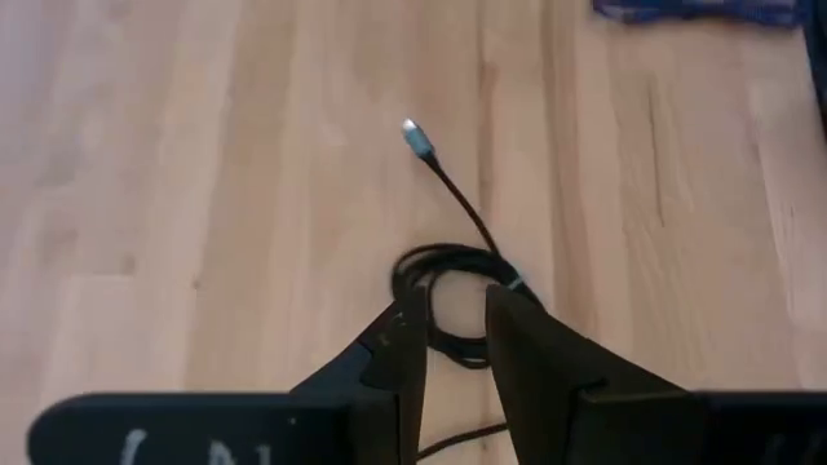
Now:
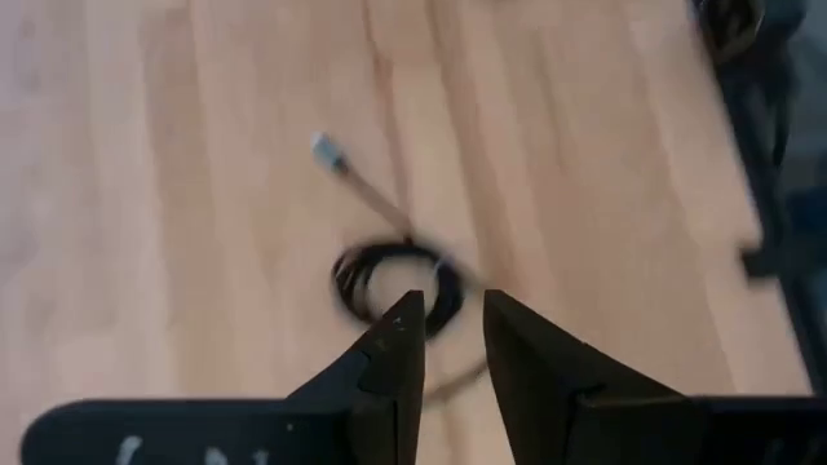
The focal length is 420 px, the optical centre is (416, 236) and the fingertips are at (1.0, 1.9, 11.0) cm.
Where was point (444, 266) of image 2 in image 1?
[514, 292]
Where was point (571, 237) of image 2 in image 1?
[658, 289]
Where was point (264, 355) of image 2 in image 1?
[291, 346]
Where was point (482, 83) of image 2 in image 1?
[586, 110]
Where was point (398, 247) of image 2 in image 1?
[469, 260]
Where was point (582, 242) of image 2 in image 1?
[668, 296]
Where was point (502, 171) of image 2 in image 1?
[592, 205]
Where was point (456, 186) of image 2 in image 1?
[541, 210]
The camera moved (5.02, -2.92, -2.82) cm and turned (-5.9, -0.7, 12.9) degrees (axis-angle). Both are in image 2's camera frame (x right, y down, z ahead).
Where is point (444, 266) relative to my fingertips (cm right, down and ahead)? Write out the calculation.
Same point in image 1: (514, 292)
Lens distortion: small
Corrected for the turn = (514, 292) rotated by (5.9, 0.7, -12.9) degrees = (524, 225)
Disparity in x = 524 - 444 = 80 px
Pixels from centre = 524 - 416 = 108 px
Depth = (focal length × move right - pixels from centre × move ahead) / disparity = (420 × 5.02 - 108 × (-2.82)) / 80 = (2108.4 - (-304.56)) / 80 = 2412.96 / 80 = 30.2 cm
Right of the camera = (x - centre x) × depth / focal length = (444 - 416) × 30.2 / 420 = 2.0 cm
Down from the camera = (y - centre y) × depth / focal length = (266 - 236) × 30.2 / 420 = 2.2 cm
Offset = (right, down, depth) - fingertips = (2.0, 2.2, 30.2) - (1.0, 1.9, 11.0) = (1.0, 0.3, 19.2) cm
Between the fingers? no
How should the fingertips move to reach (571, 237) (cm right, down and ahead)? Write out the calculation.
Same point in image 1: (658, 289)
Lens distortion: small
Corrected for the turn = (658, 289) rotated by (5.9, 0.7, -12.9) degrees = (666, 190)
Disparity in x = 666 - 571 = 95 px
Pixels from centre = 666 - 416 = 250 px
Depth = (focal length × move right - pixels from centre × move ahead) / disparity = (420 × 5.02 - 250 × (-2.82)) / 95 = (2108.4 - (-705)) / 95 = 2813.4 / 95 = 29.6 cm
Right of the camera = (x - centre x) × depth / focal length = (571 - 416) × 29.6 / 420 = 10.9 cm
Down from the camera = (y - centre y) × depth / focal length = (237 - 236) × 29.6 / 420 = 0.1 cm
Offset = (right, down, depth) - fingertips = (10.9, 0.1, 29.6) - (1.0, 1.9, 11.0) = (9.9, -1.8, 18.6) cm
Between the fingers? no
